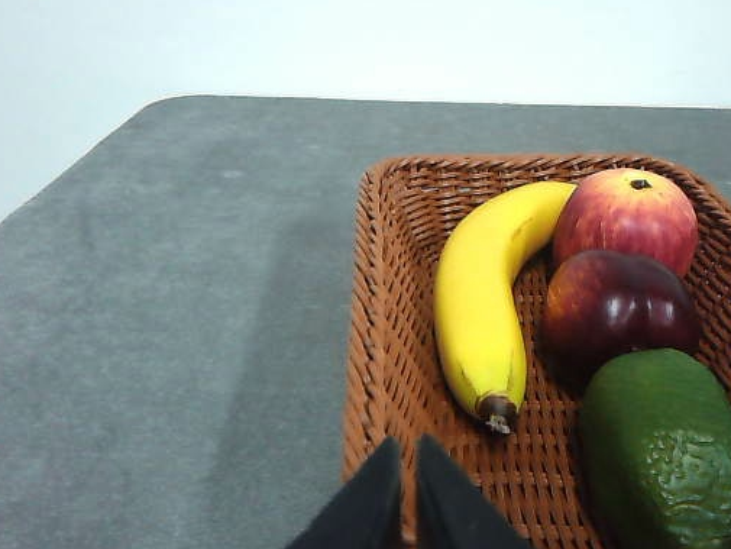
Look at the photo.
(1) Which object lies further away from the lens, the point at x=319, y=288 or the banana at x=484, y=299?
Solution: point at x=319, y=288
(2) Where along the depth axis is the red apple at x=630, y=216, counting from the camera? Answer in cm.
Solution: 30.8
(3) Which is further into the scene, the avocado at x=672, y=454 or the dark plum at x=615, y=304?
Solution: dark plum
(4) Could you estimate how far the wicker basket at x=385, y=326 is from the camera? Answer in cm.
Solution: 25.4
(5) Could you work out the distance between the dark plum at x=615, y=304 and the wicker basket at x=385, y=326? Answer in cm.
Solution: 9.5
